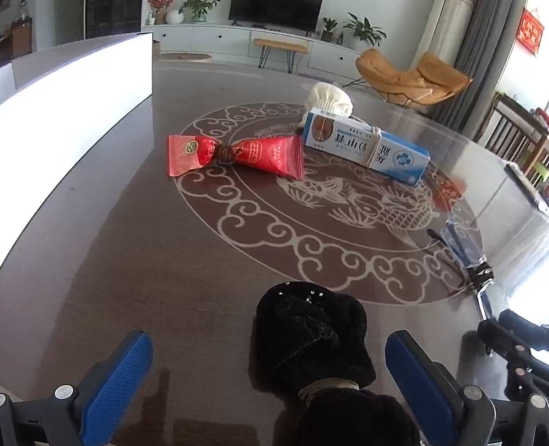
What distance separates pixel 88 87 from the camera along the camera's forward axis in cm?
20.2

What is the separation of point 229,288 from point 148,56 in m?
0.347

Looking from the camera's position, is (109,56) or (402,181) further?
(402,181)

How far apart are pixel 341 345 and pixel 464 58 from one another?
2.959 meters

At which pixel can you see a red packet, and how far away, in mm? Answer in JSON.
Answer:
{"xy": [236, 155], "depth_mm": 234}

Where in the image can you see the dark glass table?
(184, 283)

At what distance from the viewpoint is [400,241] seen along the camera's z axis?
22.4 centimetres

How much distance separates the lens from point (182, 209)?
20.2 cm

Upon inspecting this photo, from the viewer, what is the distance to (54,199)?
185 mm

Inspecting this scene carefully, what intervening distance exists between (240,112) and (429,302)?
307 mm

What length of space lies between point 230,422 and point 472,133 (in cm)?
272.4

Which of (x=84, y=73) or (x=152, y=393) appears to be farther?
(x=84, y=73)

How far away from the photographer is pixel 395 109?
1.770ft

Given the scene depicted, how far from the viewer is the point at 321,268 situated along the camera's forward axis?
186 millimetres

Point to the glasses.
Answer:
(468, 252)

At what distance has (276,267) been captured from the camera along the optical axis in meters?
0.180

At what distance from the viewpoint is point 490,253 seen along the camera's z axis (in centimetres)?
24.8

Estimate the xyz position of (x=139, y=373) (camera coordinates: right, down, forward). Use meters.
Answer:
(-0.054, 0.059, 0.089)

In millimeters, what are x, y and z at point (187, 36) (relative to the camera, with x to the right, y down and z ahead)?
(-859, -1949, 2290)

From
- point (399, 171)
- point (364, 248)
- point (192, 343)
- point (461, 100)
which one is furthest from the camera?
point (461, 100)

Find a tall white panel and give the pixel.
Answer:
(26, 121)
